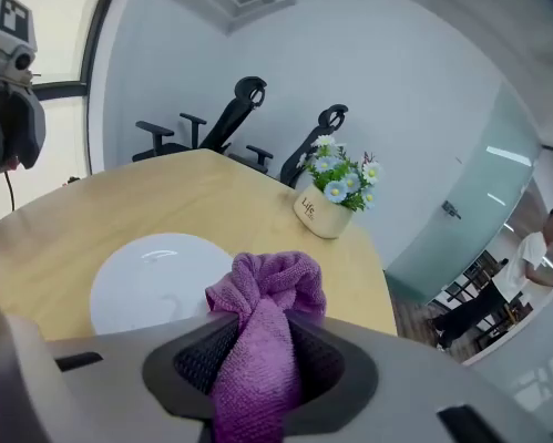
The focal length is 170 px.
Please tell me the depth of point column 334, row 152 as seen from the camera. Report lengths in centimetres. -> 29.9cm
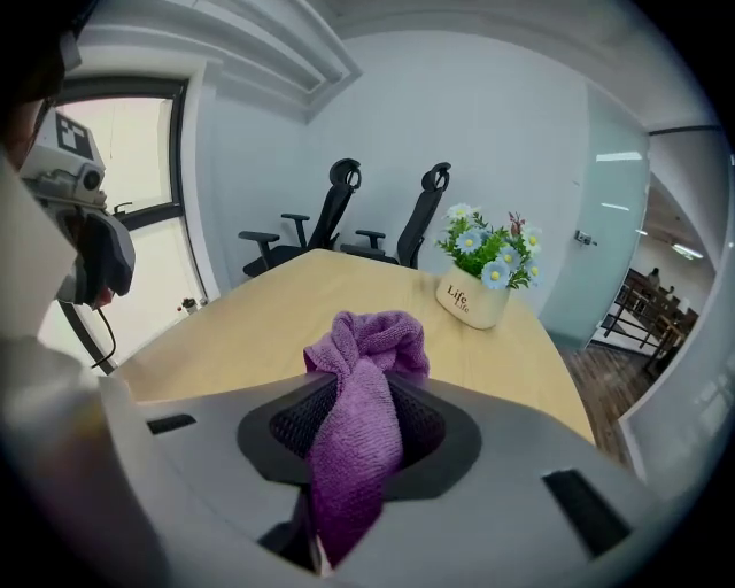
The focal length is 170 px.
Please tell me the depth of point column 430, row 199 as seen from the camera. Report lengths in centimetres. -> 85.3cm
